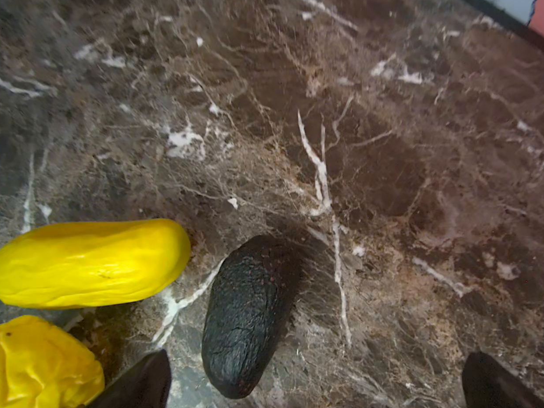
Question: Find the depth of the point at (297, 218). Measure in centimetres.
Answer: Roughly 22.5 centimeters from the viewpoint.

Question: please estimate depth for the point at (412, 78)
Measure in centimetres.
Answer: Depth: 23.3 centimeters.

Question: Depth check: which is nearer the camera, the point at (47, 302) or the point at (433, 13)?
Answer: the point at (47, 302)

Question: Check which of the point at (442, 127) and the point at (133, 271) is farther from the camera.
Answer: I'd go with the point at (442, 127).

